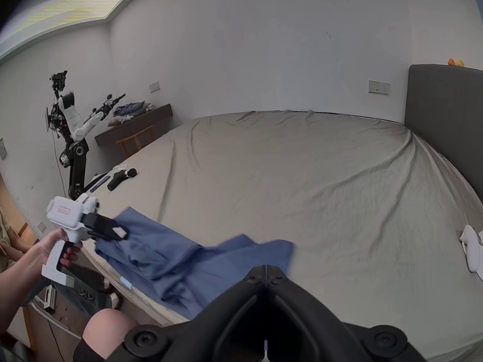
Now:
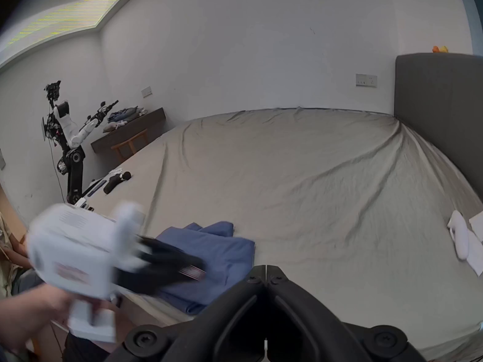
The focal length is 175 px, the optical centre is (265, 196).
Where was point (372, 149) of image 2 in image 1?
[387, 158]
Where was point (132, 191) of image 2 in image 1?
[139, 189]
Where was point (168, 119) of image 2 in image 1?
[175, 115]
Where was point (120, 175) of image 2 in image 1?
[125, 172]
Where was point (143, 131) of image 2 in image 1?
[149, 127]
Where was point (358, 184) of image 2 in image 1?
[376, 195]
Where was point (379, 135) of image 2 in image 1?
[393, 144]
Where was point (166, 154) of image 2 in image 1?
[174, 152]
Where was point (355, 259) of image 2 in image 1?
[379, 271]
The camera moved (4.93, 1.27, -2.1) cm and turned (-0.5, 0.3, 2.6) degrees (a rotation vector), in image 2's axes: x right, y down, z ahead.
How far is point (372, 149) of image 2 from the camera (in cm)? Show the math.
In image 1: (387, 158)
Lens distortion: too large to triangulate
Estimated depth ~ 61.5 cm
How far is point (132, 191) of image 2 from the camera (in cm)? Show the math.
In image 1: (139, 189)
Lens distortion: too large to triangulate
Estimated depth ~ 63.1 cm
